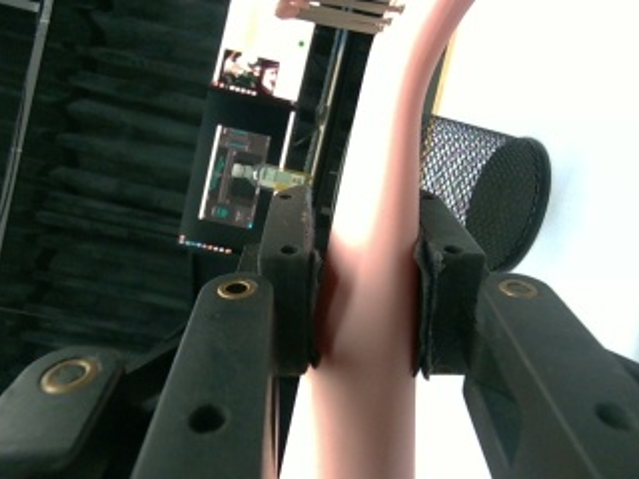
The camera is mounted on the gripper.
**Question:** I'd like the distance from the camera to the point at (x=500, y=152). In cm, please.
**Answer:** 22.7 cm

**Question:** Is the point at (x=224, y=176) nearer the camera than the point at (x=566, y=144), or is it the reverse?
**Answer:** The point at (x=566, y=144)

**Question:** Depth estimate for the point at (x=402, y=126), please. In cm, please.
**Answer:** 9.5 cm

**Question:** The point at (x=428, y=274) and the point at (x=572, y=184): which is further from the camera?
**Answer:** The point at (x=572, y=184)

**Question:** From where this photo was taken, how far away is the point at (x=264, y=76), in cm?
**Answer:** 185.4 cm

**Question:** Between the point at (x=224, y=176) and the point at (x=402, y=126), how far is it, in cm?
**Answer:** 167.5 cm

